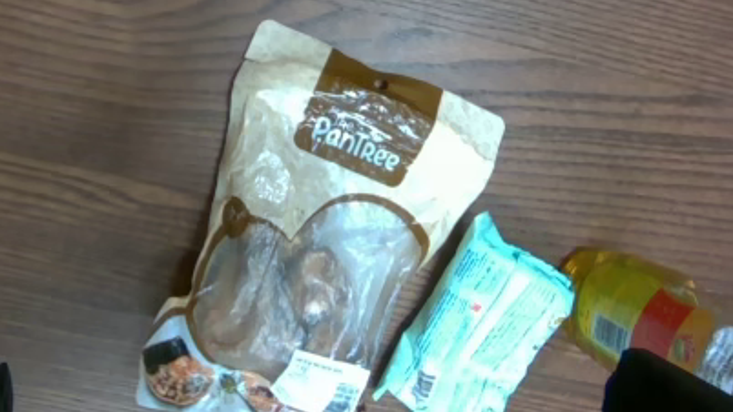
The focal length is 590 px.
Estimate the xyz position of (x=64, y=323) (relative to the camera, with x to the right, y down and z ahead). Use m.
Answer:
(-0.178, 0.070, 0.333)

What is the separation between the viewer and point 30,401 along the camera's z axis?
1.103 ft

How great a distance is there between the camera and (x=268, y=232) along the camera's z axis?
0.318m

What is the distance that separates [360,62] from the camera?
34.4cm

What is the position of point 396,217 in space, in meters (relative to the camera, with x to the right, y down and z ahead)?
(0.016, 0.006, 0.351)

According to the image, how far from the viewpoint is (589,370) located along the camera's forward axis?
406mm

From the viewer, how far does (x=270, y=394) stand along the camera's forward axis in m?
0.336

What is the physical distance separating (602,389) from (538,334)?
0.084 metres

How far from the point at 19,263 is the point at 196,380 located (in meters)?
0.124

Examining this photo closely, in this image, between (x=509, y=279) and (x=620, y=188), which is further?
(x=620, y=188)

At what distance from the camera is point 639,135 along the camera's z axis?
389 millimetres

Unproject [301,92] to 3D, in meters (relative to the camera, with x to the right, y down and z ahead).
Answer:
(-0.036, -0.063, 0.323)

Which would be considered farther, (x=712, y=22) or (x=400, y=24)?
(x=712, y=22)

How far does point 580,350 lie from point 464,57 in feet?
0.661

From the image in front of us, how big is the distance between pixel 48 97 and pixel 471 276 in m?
0.261

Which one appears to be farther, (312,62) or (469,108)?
(469,108)

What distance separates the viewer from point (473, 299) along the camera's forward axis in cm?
35.1

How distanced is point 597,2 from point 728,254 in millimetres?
184

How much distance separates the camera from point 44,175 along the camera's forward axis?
318 millimetres

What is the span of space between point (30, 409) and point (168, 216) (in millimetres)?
145

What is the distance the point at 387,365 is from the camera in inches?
14.75
